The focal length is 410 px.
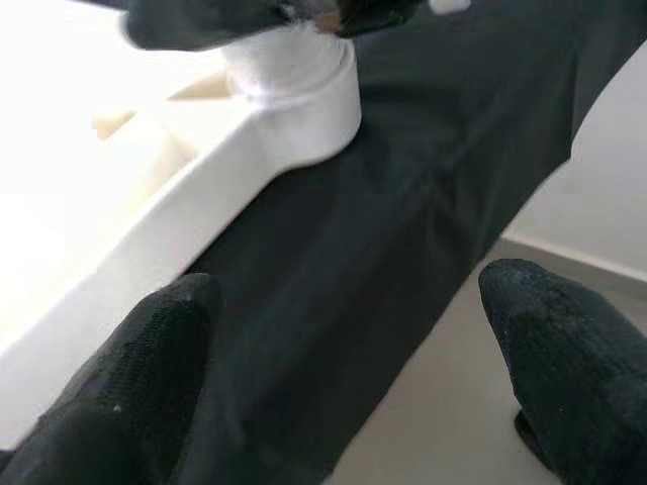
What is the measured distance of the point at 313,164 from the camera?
0.204 meters

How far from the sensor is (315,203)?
190 millimetres

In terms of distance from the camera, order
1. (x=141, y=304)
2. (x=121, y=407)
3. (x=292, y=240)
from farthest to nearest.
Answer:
(x=292, y=240) > (x=141, y=304) > (x=121, y=407)

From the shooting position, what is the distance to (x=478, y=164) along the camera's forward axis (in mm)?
197

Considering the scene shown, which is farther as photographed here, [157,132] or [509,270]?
[157,132]

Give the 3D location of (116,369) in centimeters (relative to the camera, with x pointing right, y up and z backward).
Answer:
(-3.3, -2.0, -6.4)

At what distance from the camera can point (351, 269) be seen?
0.549 ft

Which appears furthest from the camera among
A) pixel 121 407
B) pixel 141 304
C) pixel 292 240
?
pixel 292 240

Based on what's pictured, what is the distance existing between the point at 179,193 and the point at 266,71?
62 mm

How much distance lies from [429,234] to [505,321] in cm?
10.2

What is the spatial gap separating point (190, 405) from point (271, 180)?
14.2 centimetres

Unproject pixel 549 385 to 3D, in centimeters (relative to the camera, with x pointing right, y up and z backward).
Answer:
(3.9, -2.5, -7.1)

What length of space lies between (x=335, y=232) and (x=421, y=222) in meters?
0.038

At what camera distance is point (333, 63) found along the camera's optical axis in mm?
173

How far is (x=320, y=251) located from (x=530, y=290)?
0.103m

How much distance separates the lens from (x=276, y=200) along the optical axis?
195 millimetres

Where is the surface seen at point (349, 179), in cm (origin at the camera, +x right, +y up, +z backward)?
(1.1, 3.0, -19.5)

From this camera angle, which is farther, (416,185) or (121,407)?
(416,185)

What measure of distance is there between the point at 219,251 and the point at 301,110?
0.072 meters

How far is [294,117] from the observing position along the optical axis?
0.602 feet

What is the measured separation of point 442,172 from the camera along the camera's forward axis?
0.617ft

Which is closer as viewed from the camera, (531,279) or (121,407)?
(121,407)

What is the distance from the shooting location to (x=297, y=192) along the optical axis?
0.643 feet
